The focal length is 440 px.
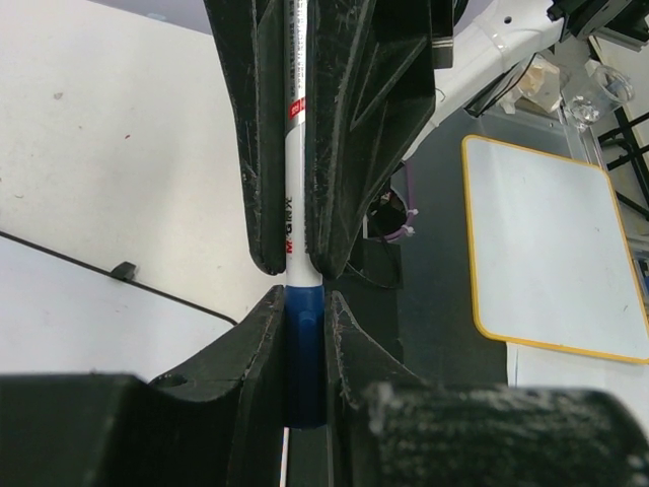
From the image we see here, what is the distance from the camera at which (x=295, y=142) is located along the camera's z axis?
114 mm

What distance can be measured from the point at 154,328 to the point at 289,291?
0.34 metres

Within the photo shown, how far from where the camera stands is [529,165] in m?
0.74

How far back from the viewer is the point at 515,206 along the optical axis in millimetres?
689

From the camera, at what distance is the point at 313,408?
0.12 m

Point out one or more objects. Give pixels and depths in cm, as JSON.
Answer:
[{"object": "single marker", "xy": [298, 194], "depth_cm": 11.4}]

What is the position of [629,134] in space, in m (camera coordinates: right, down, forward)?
(1.582, -0.565, 2.269)

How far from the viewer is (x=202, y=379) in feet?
0.24

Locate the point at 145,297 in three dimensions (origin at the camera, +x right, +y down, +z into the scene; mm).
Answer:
(-179, 54, 435)

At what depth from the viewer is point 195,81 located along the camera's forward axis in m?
0.61

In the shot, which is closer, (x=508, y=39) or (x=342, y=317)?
(x=342, y=317)

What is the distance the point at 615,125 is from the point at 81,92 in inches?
103.31

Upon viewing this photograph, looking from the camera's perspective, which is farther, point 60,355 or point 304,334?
point 60,355

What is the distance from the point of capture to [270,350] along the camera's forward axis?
0.10 m

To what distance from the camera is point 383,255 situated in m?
0.58

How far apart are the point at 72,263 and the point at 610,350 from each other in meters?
0.68

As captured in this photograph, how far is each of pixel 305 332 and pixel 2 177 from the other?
49.8 centimetres

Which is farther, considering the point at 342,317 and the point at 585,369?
the point at 585,369
